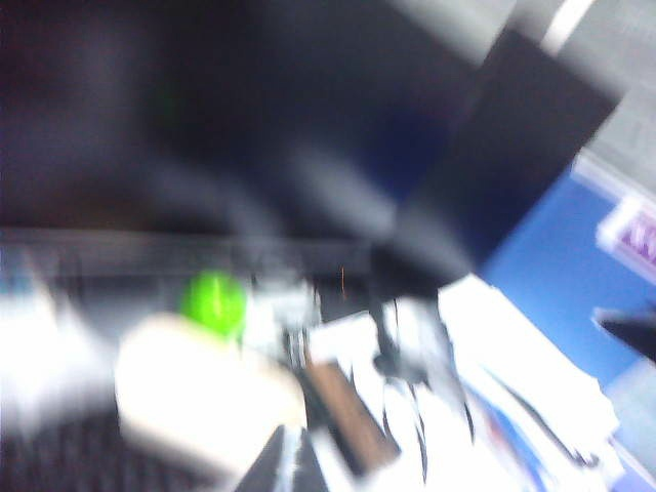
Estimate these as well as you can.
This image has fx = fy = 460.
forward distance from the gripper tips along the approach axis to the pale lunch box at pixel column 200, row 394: 241 millimeters.
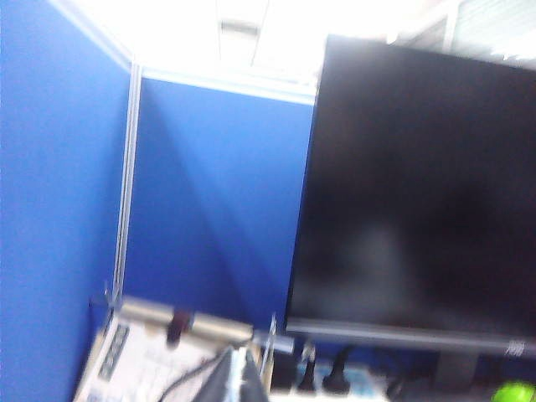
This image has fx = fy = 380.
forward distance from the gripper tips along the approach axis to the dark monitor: 352 millimeters.
